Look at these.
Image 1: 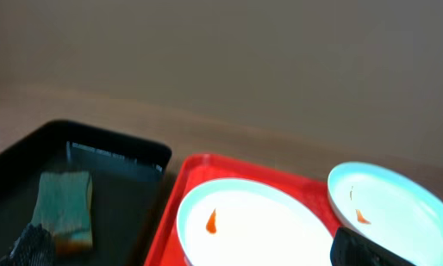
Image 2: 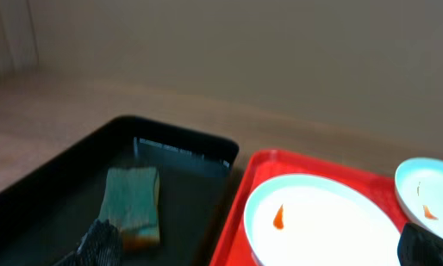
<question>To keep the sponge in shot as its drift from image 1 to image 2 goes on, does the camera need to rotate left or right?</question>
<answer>Right</answer>
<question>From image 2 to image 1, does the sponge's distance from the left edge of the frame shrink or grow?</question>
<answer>Shrink</answer>
